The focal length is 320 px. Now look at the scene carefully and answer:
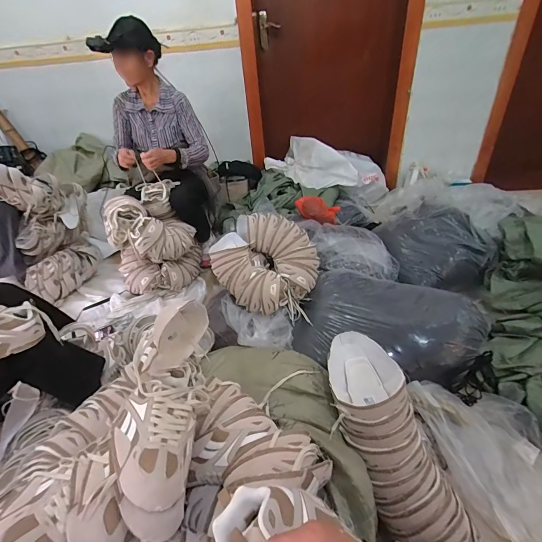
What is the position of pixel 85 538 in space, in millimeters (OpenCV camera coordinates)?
(-248, 357, 431)

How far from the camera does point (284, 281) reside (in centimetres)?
111.9

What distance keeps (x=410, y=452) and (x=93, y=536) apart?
0.574 meters

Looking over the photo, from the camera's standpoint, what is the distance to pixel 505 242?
126.4cm

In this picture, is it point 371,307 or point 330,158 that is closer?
point 371,307

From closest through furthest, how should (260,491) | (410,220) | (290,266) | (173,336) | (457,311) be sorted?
(260,491) < (173,336) < (457,311) < (290,266) < (410,220)

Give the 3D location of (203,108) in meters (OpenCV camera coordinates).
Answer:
(-0.395, -0.945, 1.878)

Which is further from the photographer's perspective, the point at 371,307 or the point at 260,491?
the point at 371,307

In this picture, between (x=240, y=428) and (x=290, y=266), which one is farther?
(x=290, y=266)

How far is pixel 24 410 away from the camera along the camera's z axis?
0.988 metres

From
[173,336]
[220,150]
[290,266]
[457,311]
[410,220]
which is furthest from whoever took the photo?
[220,150]

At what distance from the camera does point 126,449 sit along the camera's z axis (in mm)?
506

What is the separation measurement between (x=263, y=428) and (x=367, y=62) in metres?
1.754

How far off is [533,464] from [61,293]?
172.9 centimetres

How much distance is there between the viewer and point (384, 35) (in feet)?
4.952

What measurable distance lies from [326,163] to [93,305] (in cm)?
143.0

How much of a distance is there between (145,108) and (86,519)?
1441mm

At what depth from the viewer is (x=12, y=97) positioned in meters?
1.815

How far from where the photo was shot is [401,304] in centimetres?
105.6

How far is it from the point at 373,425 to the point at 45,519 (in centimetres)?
56.3

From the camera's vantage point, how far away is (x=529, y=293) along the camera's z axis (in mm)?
1231

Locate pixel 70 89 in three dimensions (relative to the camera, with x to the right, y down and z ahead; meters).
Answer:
(-1.162, -1.050, 1.868)

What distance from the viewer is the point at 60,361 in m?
0.889
